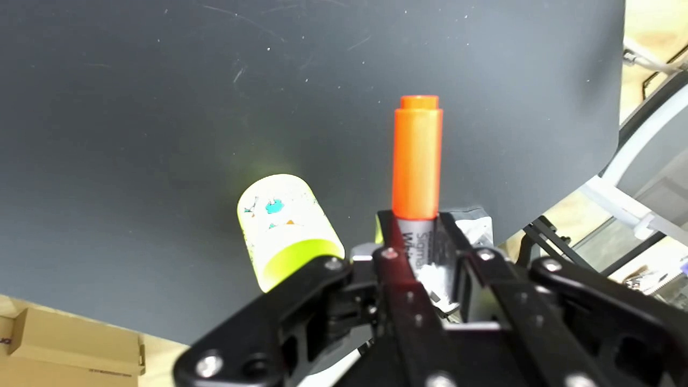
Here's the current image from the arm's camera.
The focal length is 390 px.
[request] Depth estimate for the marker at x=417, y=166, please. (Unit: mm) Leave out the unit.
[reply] 156
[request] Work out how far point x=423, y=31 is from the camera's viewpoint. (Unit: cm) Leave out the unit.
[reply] 37.1
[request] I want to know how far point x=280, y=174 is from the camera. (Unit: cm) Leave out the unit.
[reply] 41.0
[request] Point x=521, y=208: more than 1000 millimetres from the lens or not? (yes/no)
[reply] no
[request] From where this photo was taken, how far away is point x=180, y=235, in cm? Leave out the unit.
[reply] 40.7
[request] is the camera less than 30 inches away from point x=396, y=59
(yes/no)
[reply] yes
